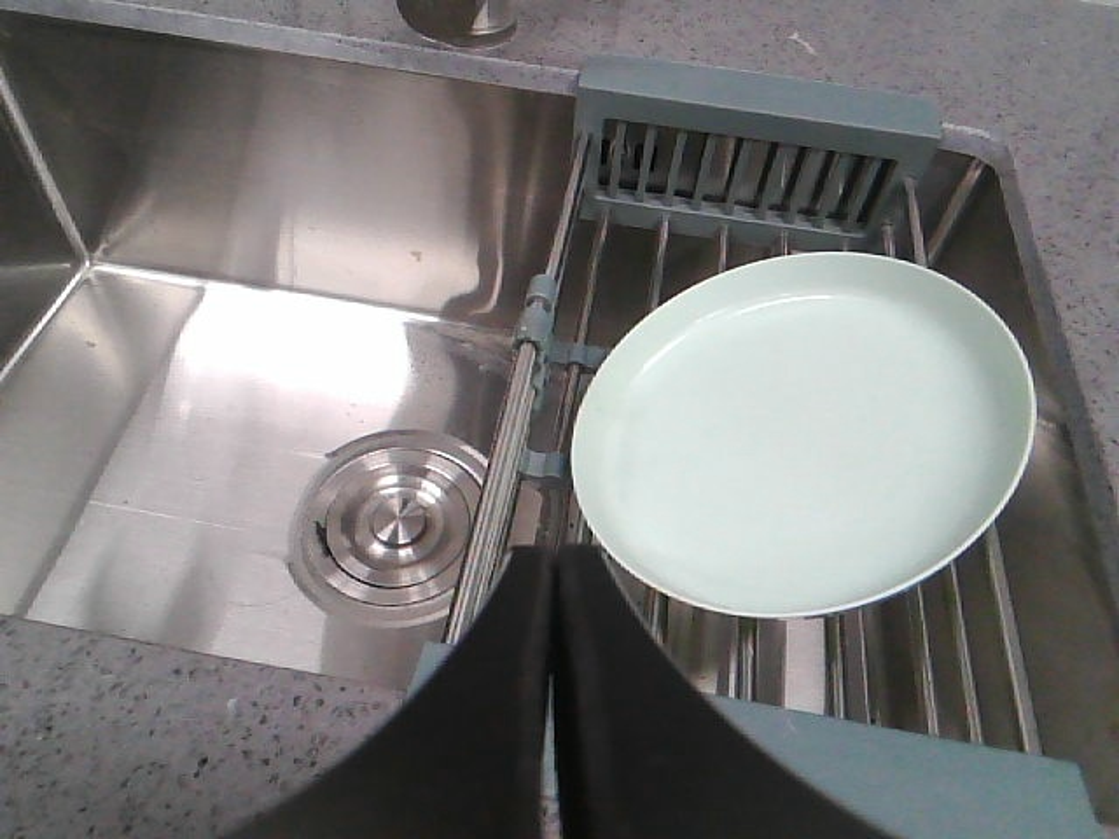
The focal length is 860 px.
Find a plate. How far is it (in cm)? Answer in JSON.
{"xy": [805, 439], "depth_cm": 37.3}
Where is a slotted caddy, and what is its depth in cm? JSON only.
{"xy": [752, 97], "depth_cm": 46.9}
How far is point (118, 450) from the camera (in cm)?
55.7
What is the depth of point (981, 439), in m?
0.328
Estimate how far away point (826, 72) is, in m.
0.495
